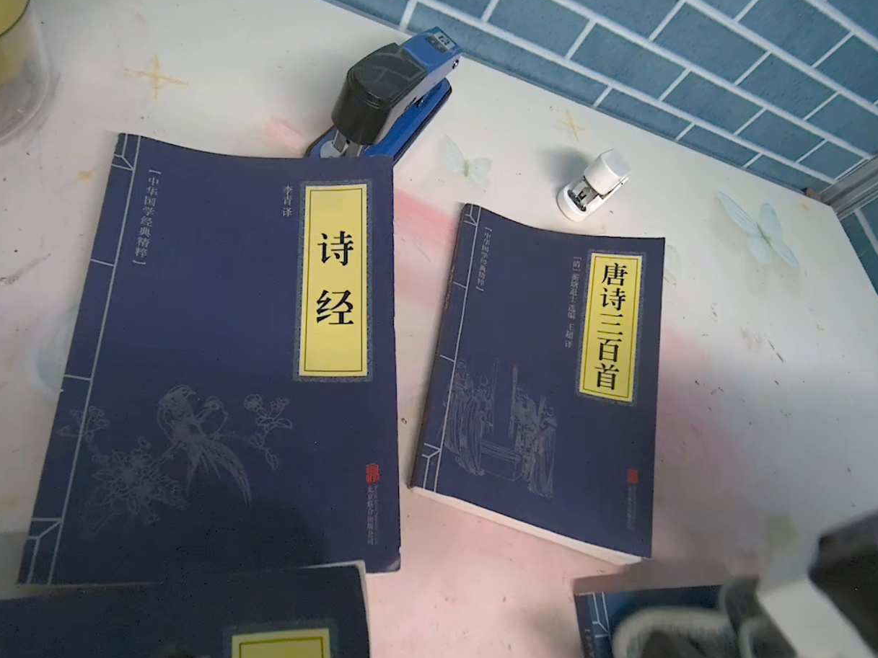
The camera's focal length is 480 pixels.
**What's the sideways correction so the jaws line up with the blue stapler in cm? Return JSON. Count right as positive.**
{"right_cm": -1.3}

**in gripper-cam coordinates, is the blue stapler an up move or a down move? Return JSON.**
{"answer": "up"}

**In this image, is the book near column 221, row 455 less than 9 cm from the tips of the fingers? Return JSON.**
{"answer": false}

**Quick check: fingertips to the blue stapler, along the approach axis, how far in cm? Return JSON.**
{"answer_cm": 21.0}

